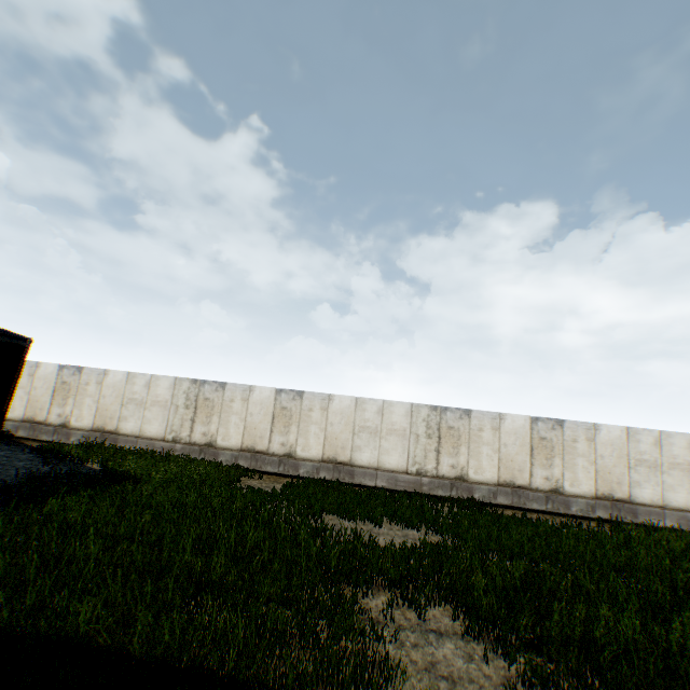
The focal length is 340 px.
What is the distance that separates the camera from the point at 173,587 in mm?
5254

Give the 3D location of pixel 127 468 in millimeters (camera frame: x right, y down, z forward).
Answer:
(-7581, 4308, 12039)

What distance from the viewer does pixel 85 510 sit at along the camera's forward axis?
7.80 meters

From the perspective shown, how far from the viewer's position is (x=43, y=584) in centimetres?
483

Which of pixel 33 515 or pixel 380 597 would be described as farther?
pixel 33 515

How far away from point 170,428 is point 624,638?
53.3ft

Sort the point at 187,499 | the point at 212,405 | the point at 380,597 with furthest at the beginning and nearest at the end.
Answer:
1. the point at 212,405
2. the point at 187,499
3. the point at 380,597

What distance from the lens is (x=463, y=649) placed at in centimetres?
518

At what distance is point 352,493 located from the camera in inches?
471

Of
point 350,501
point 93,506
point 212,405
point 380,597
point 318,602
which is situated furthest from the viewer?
point 212,405

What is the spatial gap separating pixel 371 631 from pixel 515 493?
427 inches

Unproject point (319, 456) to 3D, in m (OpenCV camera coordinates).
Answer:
(-1.10, 4.84, 14.98)

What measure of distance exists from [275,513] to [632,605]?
26.6 feet

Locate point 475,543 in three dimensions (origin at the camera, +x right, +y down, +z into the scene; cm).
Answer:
(325, 494, 857)

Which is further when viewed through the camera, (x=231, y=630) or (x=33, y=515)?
(x=33, y=515)

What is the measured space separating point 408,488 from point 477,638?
29.9 feet

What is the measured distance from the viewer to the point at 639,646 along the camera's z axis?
16.0 ft

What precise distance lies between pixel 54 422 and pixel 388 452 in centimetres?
1588

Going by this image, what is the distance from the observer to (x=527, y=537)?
10.2m

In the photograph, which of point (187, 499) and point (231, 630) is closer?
point (231, 630)

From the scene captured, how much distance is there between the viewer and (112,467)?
12062 millimetres

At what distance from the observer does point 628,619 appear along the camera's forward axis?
566cm

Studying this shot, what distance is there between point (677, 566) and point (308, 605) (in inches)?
354
